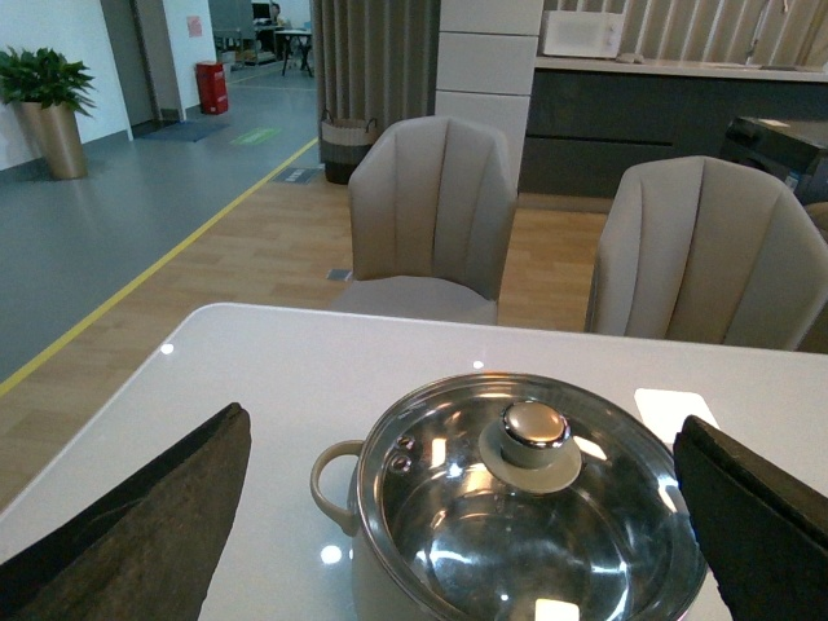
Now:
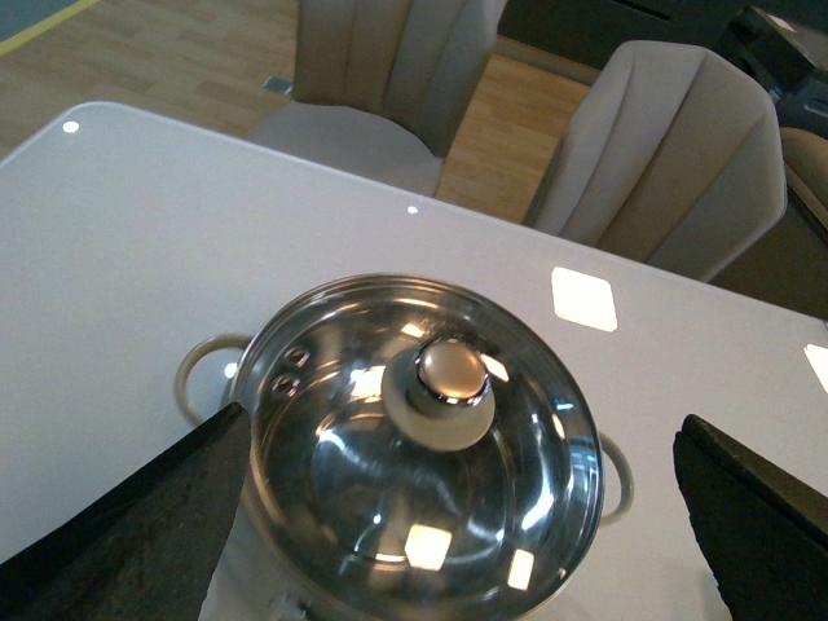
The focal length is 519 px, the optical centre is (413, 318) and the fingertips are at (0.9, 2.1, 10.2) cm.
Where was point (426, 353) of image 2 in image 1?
[510, 412]
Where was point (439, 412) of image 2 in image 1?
[532, 462]
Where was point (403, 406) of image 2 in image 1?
[501, 463]
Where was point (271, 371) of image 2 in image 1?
[387, 455]
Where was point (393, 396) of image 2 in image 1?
[491, 456]
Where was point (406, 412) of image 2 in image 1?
[505, 467]
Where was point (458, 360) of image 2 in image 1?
[538, 413]
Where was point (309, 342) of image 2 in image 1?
[415, 437]
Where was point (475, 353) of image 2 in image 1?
[552, 409]
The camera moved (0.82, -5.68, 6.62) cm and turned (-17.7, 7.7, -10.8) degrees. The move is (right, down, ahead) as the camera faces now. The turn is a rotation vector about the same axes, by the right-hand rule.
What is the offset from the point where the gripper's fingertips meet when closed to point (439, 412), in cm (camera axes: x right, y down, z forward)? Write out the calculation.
Match in image 1: (532, 462)
Lens distortion: small
With the camera's turn undone = (532, 462) rotated by (17.7, -7.7, 10.8) degrees = (444, 310)
Disparity in y = 310 - 412 = -102 px
Pixels from centre = 310 - 318 = -8 px
Depth = (focal length * move down - pixels from centre * move ahead) / disparity = (519 * (-5.68) - (-8) * 6.62) / (-102) = (-2947.92 - (-52.96)) / (-102) = -2894.96 / (-102) = 28.4 cm
Right of the camera = (x - centre x) * depth / focal length = (439 - 413) * 28.4 / 519 = 1.4 cm
Down from the camera = (y - centre y) * depth / focal length = (412 - 318) * 28.4 / 519 = 5.1 cm
Offset = (right, down, depth) - fingertips = (1.4, 5.1, 28.4) - (0.9, 2.1, 10.2) = (0.5, 3.0, 18.2) cm
Would closing now pinch that exact spot? no
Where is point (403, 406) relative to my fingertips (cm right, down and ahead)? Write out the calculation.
Match in image 1: (501, 463)
Lens distortion: small
With the camera's turn undone = (501, 463) rotated by (17.7, -7.7, 10.8) degrees = (416, 306)
Disparity in y = 306 - 406 = -100 px
Pixels from centre = 306 - 318 = -12 px
Depth = (focal length * move down - pixels from centre * move ahead) / disparity = (519 * (-5.68) - (-12) * 6.62) / (-100) = (-2947.92 - (-79.44)) / (-100) = -2868.48 / (-100) = 28.7 cm
Right of the camera = (x - centre x) * depth / focal length = (403 - 413) * 28.7 / 519 = -0.6 cm
Down from the camera = (y - centre y) * depth / focal length = (406 - 318) * 28.7 / 519 = 4.9 cm
Offset = (right, down, depth) - fingertips = (-0.6, 4.9, 28.7) - (0.9, 2.1, 10.2) = (-1.5, 2.8, 18.5) cm
Would closing now pinch that exact spot? no
